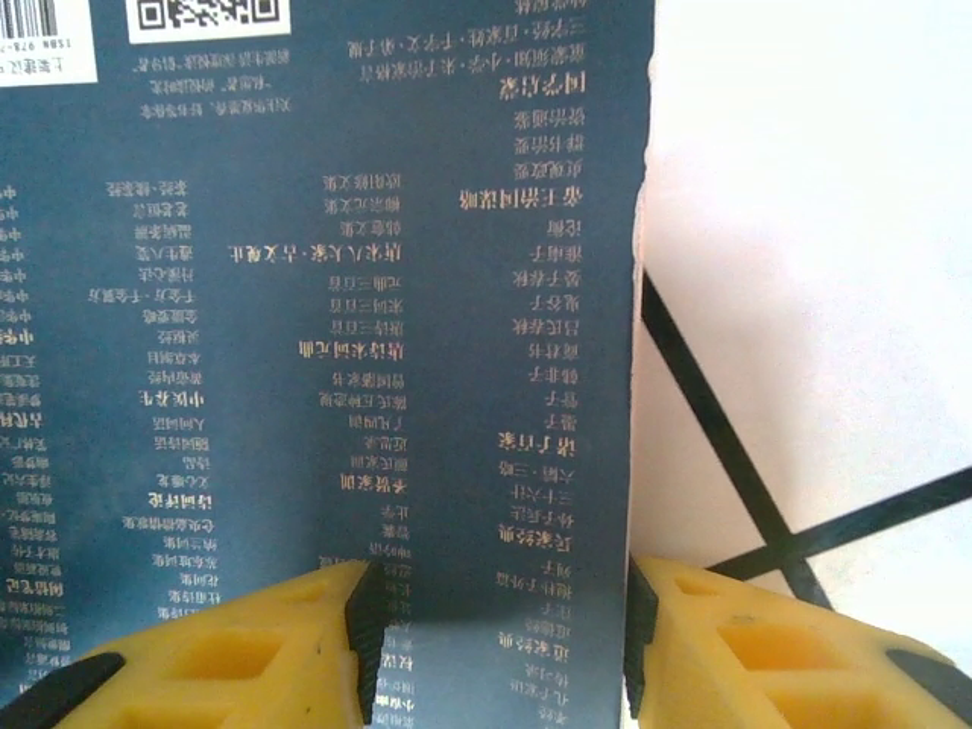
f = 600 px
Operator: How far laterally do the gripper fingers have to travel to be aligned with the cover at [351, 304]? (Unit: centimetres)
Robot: left: 2.1
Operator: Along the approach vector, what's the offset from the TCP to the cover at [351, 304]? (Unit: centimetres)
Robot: 1.2
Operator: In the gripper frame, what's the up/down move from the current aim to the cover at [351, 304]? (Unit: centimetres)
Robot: up: 4.3
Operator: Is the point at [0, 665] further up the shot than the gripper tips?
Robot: no
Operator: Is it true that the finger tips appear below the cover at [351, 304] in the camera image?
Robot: yes
